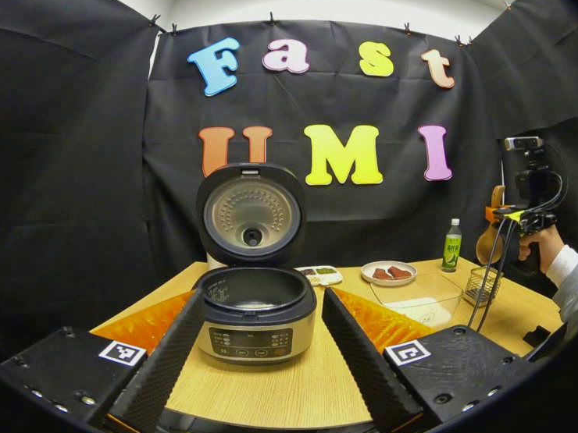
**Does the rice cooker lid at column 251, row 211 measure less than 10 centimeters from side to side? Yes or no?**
No.

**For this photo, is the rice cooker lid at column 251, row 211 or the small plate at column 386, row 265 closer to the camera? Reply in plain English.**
Going with the rice cooker lid.

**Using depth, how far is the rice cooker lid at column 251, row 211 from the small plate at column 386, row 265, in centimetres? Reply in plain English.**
Looks like 62.5 centimeters.

